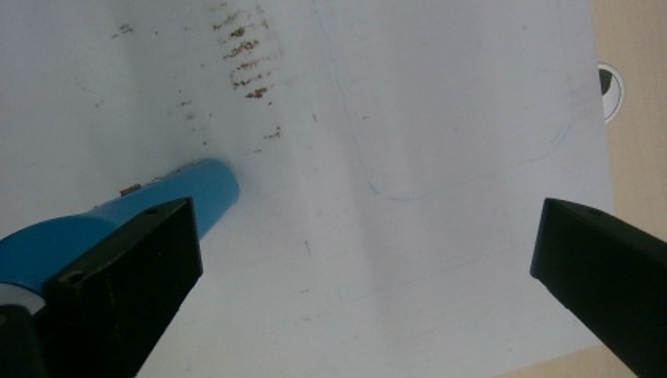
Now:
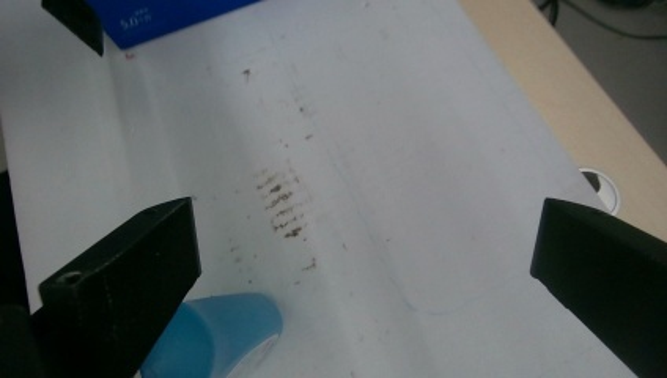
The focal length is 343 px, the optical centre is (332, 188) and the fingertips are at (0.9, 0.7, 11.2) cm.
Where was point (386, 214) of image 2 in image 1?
[367, 87]
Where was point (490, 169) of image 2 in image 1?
[501, 50]
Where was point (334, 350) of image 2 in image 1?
[291, 220]
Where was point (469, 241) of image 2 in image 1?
[452, 132]
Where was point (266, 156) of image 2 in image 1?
out of view
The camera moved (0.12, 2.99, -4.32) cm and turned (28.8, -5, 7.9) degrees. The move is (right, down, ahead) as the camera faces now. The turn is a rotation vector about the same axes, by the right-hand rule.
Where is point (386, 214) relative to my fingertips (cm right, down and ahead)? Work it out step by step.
Same point in image 1: (367, 87)
Lens distortion: small
Without the rotation = (367, 87) rotated by (-28.8, 5, -7.9) degrees = (395, 257)
Parallax in y = 257 - 214 = 43 px
Pixels from centre = 257 - 188 = 69 px
Depth = (focal length * move down - pixels from centre * move ahead) / parallax = (343 * 2.99 - 69 * (-4.32)) / 43 = (1025.57 - (-298.08)) / 43 = 1323.65 / 43 = 30.8 cm
Right of the camera = (x - centre x) * depth / focal length = (386 - 332) * 30.8 / 343 = 4.8 cm
Down from the camera = (y - centre y) * depth / focal length = (214 - 188) * 30.8 / 343 = 2.3 cm
From the fingertips = (right, down, depth) - fingertips = (4.8, 2.3, 30.8) - (0.9, 0.7, 11.2) = (3.9, 1.6, 19.6) cm
Is that point where the fingertips would close? no
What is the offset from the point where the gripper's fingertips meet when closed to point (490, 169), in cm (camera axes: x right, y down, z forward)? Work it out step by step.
Same point in image 1: (501, 50)
Lens distortion: small
Without the rotation = (501, 50) rotated by (-28.8, 5, -7.9) degrees = (516, 204)
Parallax in y = 204 - 169 = 35 px
Pixels from centre = 204 - 188 = 16 px
Depth = (focal length * move down - pixels from centre * move ahead) / parallax = (343 * 2.99 - 16 * (-4.32)) / 35 = (1025.57 - (-69.12)) / 35 = 1094.69 / 35 = 31.3 cm
Right of the camera = (x - centre x) * depth / focal length = (490 - 332) * 31.3 / 343 = 14.4 cm
Down from the camera = (y - centre y) * depth / focal length = (169 - 188) * 31.3 / 343 = -1.7 cm
From the fingertips = (right, down, depth) - fingertips = (14.4, -1.7, 31.3) - (0.9, 0.7, 11.2) = (13.5, -2.4, 20.1) cm
Is that point where the fingertips would close? no
